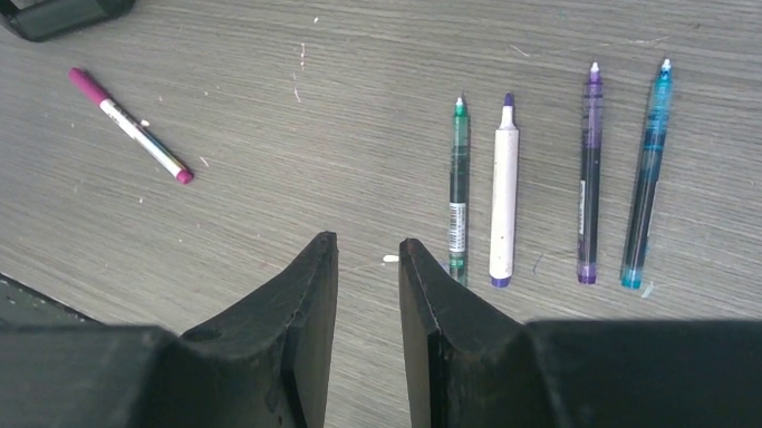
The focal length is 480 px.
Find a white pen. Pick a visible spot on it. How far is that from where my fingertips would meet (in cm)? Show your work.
Where the fingertips would meet: pixel (366, 248), depth ≈ 14.9 cm
White pen: pixel (508, 134), depth ≈ 27.0 cm
Forward = object depth - fingertip depth = 27.0 - 14.9 = 12.1 cm
Right of the fingertips ≈ 7.7 cm
Down from the fingertips ≈ -4.9 cm
Total distance = sqrt(forward^2 + right^2 + down^2) = sqrt(12.1^2 + 7.7^2 + (-4.9)^2) = 15.2 cm
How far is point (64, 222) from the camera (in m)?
0.436
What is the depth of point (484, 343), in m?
0.071
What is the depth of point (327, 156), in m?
0.324
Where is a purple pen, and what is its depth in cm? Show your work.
Location: (592, 86)
Opposite edges: (585, 283), (594, 63)
Size in pixels = sqrt((594 - 585)^2 + (283 - 63)^2) = 220 px
Real size ≈ 12.0 cm
Distance from the camera = focal length * real size / size in pixels = 480 * 12.0 / 220 = 26.2 cm
